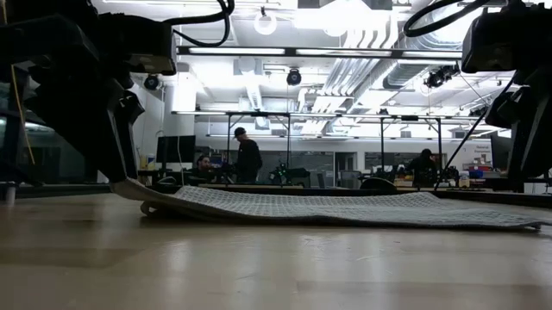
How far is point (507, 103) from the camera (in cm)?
25.9
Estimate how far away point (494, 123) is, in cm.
31.6
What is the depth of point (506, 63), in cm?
25.7
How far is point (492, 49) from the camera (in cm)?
24.2
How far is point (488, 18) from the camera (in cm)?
23.1
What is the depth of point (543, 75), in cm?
20.4
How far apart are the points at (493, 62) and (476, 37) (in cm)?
3.6
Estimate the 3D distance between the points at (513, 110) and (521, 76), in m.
0.04
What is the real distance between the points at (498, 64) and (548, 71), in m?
0.07
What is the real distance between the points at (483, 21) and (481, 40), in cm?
1.4
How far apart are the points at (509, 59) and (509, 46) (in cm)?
2.2
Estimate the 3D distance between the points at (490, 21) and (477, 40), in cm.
1.6
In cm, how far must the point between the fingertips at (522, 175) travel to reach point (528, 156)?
2.1
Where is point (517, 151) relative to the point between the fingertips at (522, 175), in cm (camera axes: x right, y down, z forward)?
0.9, -2.0, 1.5
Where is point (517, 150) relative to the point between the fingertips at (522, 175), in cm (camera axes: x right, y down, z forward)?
0.9, -2.0, 1.5
